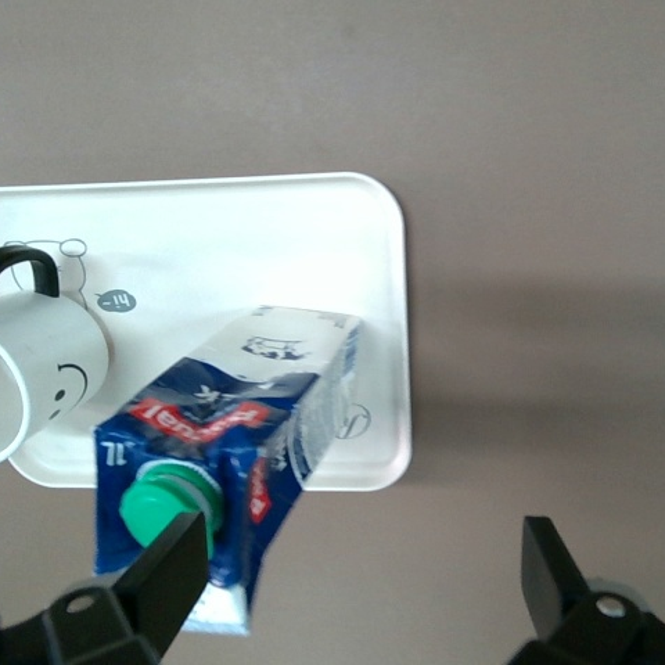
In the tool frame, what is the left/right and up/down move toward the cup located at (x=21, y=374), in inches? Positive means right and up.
[-7.9, 0.9]
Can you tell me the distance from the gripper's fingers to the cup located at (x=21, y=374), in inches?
9.6
